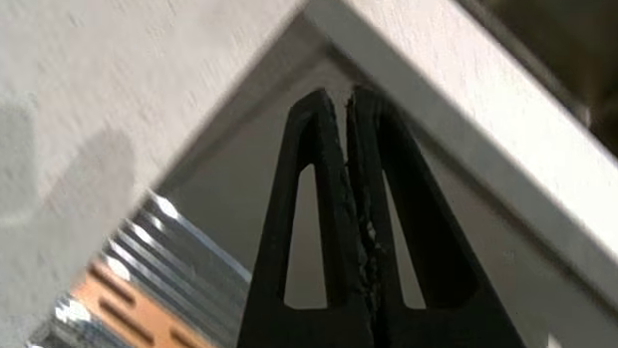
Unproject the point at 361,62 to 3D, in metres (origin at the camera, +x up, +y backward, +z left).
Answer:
(0.086, -0.494, -0.039)

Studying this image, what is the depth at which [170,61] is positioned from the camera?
0.385m

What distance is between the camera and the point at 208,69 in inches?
15.70

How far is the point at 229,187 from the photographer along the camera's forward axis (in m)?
0.703

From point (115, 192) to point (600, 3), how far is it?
787 millimetres

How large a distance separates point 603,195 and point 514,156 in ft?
0.349

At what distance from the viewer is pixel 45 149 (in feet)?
1.056

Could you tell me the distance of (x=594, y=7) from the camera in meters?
0.892

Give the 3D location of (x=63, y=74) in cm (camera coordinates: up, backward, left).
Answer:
(5.4, -34.4, 13.5)

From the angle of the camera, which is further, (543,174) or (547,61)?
(547,61)

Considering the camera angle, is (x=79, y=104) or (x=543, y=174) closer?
(x=79, y=104)

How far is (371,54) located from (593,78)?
60.2cm

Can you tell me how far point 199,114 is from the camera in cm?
38.1

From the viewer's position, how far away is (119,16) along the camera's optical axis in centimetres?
38.0

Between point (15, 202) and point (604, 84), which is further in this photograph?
point (604, 84)

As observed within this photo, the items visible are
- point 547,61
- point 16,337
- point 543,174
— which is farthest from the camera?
point 547,61

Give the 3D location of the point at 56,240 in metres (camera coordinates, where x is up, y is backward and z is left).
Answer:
(-0.032, -0.306, 0.122)

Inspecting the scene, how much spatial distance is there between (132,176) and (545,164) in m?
0.349

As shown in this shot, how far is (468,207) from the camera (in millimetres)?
579

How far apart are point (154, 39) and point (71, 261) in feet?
0.488

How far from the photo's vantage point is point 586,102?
97.8 cm

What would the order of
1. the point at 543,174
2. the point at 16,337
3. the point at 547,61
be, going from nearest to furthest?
the point at 16,337
the point at 543,174
the point at 547,61
